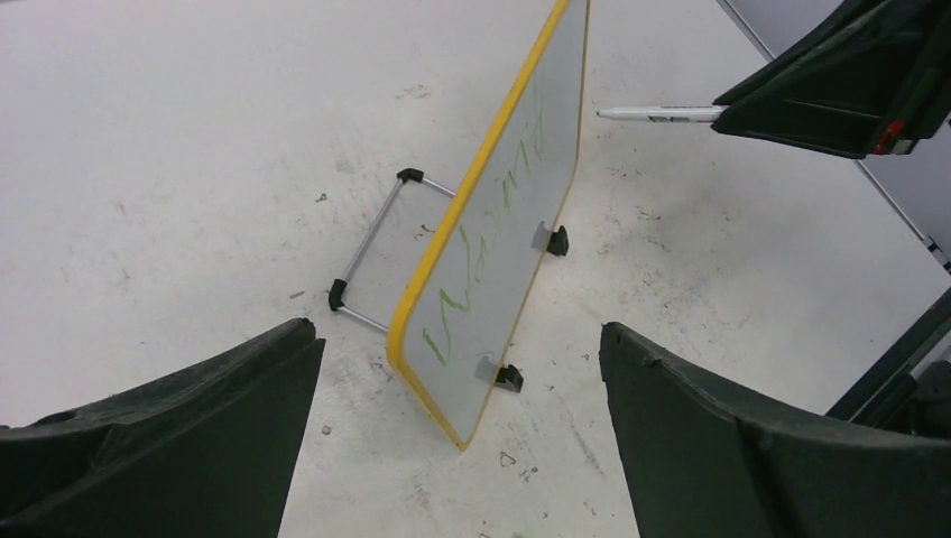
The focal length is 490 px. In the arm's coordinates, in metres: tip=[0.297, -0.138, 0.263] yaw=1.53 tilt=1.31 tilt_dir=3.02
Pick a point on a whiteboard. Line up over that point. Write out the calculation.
Whiteboard: at (453, 322)
Spot straight below the gripper: (413, 380)
Gap right in the picture: about 0.022 m
Gap up in the picture: about 0.034 m
Picture right, in the arm's axes = (cos(yaw), sin(yaw)) = (cos(1.53), sin(1.53)) = (0.041, 0.999)
Picture up, in the arm's axes = (-sin(yaw), cos(yaw)) = (-0.999, 0.041)
Move = gap right * picture right + gap up * picture up = 0.022 * (0.041, 0.999) + 0.034 * (-0.999, 0.041) = (-0.033, 0.023) m
Target = tip + move = (0.297, -0.138) + (-0.033, 0.023) = (0.264, -0.115) m
Distance to move = sqrt((-0.033)^2 + 0.023^2) = 0.040 m
Lined up before moving (within 0.02 m)? 0.040 >= 0.02, so no
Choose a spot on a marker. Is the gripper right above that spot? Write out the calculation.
Marker: at (662, 114)
Spot straight below the gripper: (413, 380)
Gap right in the picture: about 0.143 m
Gap up in the picture: about 0.170 m
Picture right, in the arm's axes = (cos(yaw), sin(yaw)) = (cos(1.53), sin(1.53)) = (0.041, 0.999)
Picture up, in the arm's axes = (-sin(yaw), cos(yaw)) = (-0.999, 0.041)
Move = gap right * picture right + gap up * picture up = 0.143 * (0.041, 0.999) + 0.170 * (-0.999, 0.041) = (-0.164, 0.150) m
Target = tip + move = (0.297, -0.138) + (-0.164, 0.150) = (0.133, 0.012) m
Distance to move = sqrt((-0.164)^2 + 0.150^2) = 0.222 m
Lined up (within 0.02 m)? 0.222 >= 0.02, so no
